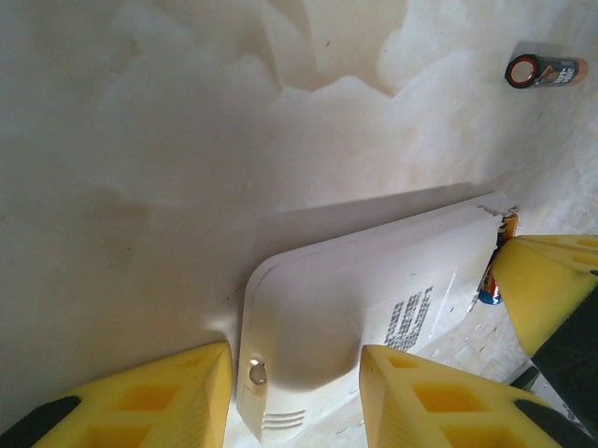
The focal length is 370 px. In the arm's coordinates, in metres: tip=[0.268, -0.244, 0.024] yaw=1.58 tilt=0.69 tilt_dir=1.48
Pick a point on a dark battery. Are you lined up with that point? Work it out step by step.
Dark battery: at (528, 70)
Where the gripper would land, going straight down: (295, 361)
Offset right in the image: about 0.093 m
Offset up in the image: about 0.062 m
Image right, in the arm's axes = (cos(yaw), sin(yaw)) = (cos(1.58), sin(1.58)) = (-0.009, 1.000)
Image up, in the arm's axes = (-sin(yaw), cos(yaw)) = (-1.000, -0.009)
Move = offset right * image right + offset up * image up = 0.093 * (-0.009, 1.000) + 0.062 * (-1.000, -0.009) = (-0.063, 0.092) m
New position = tip + move = (0.268, -0.244) + (-0.063, 0.092) = (0.205, -0.152) m
Length of the move = sqrt((-0.063)^2 + 0.092^2) = 0.112 m
Lined up (within 0.02 m)? 0.112 >= 0.02, so no
